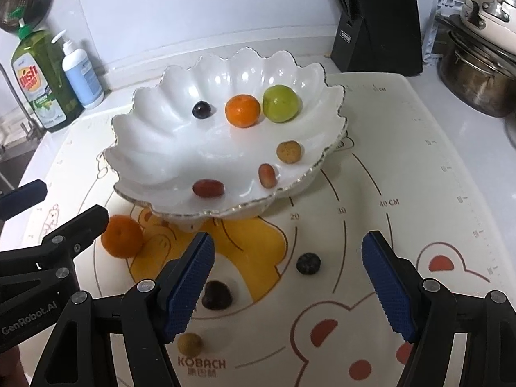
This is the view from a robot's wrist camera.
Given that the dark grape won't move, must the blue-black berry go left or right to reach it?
left

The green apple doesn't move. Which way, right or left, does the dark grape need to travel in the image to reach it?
right

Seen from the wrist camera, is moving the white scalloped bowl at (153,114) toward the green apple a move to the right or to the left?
right

